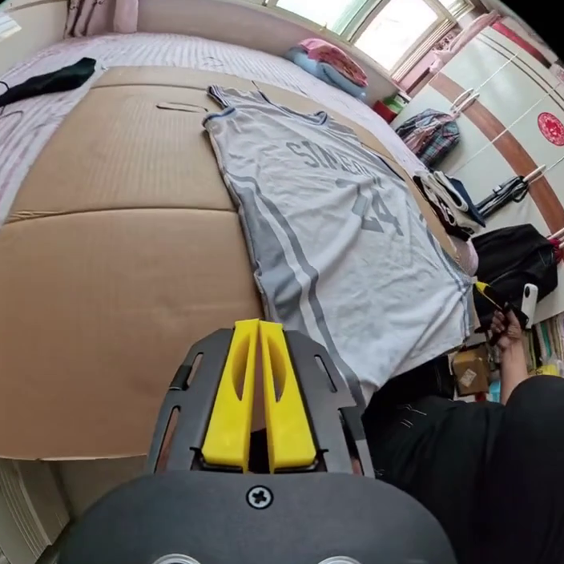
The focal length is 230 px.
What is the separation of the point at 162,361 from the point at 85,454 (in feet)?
0.325

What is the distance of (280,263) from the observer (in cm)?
24.3

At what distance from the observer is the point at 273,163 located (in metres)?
0.331

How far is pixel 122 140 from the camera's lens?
224mm

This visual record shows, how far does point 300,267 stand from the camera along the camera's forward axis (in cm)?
25.4

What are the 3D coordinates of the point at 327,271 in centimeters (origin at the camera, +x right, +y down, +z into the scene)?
(5.5, -1.4, 27.5)

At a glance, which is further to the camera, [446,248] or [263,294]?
[446,248]

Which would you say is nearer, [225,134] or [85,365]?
[85,365]

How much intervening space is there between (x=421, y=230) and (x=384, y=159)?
33.3 centimetres

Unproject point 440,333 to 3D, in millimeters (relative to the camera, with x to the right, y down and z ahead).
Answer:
(319, 88, 386)

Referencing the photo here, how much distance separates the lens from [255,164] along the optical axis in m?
0.310

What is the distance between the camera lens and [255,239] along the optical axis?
0.240m

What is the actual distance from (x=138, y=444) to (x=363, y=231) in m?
0.400

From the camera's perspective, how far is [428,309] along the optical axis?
0.384 meters

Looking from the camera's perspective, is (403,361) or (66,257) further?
(403,361)

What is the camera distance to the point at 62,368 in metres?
0.106

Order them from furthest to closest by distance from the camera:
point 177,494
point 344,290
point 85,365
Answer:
point 344,290
point 85,365
point 177,494

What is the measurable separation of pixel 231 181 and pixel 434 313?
42.0cm

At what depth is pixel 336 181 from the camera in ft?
1.298

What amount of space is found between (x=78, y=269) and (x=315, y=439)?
0.212 metres

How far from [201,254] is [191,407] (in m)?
0.166

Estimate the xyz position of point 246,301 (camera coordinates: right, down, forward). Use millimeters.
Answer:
(-33, 18, 211)

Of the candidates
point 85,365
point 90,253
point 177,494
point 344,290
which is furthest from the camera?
point 344,290
